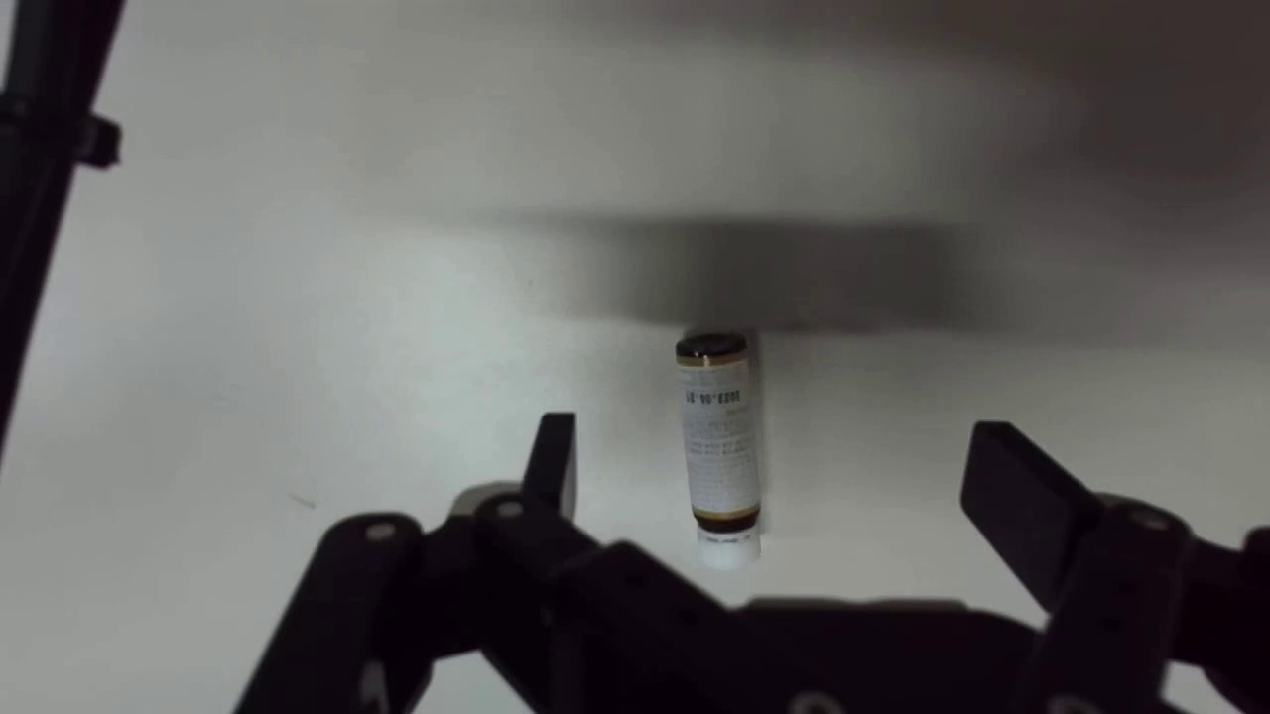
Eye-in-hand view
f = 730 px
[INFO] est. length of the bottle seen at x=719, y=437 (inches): 3
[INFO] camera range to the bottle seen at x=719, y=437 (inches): 10
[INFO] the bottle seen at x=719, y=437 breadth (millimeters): 24
